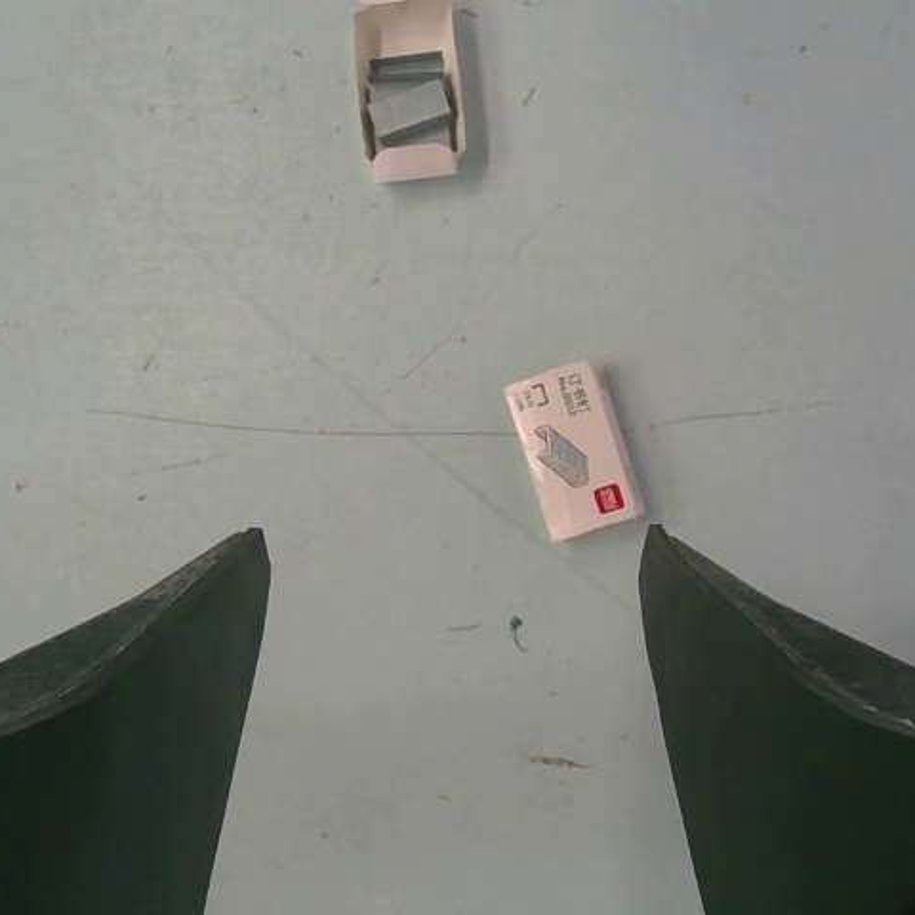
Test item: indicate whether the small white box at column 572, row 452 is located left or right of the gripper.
right
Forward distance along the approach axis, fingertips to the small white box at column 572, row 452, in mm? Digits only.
89
